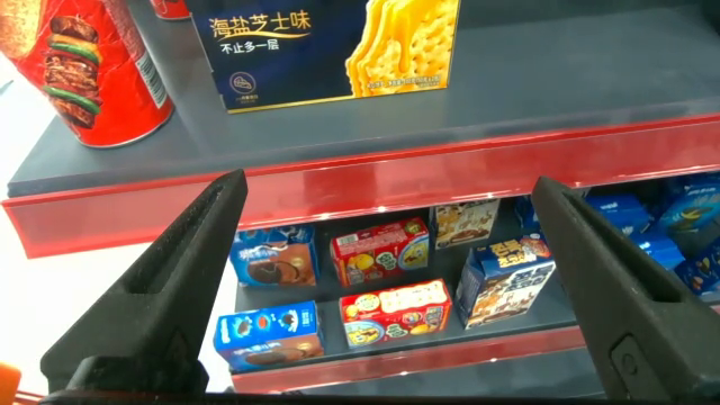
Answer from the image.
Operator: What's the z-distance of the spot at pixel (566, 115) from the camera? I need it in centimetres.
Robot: ~22.9 centimetres
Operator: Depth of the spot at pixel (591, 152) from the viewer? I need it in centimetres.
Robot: ~22.8 centimetres
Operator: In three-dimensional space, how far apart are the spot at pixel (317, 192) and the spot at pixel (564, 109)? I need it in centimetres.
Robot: ~16.6 centimetres
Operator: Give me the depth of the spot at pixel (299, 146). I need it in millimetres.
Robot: ~221 millimetres
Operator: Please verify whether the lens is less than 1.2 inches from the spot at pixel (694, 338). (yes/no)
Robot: No
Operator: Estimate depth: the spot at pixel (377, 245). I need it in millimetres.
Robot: ~523 millimetres
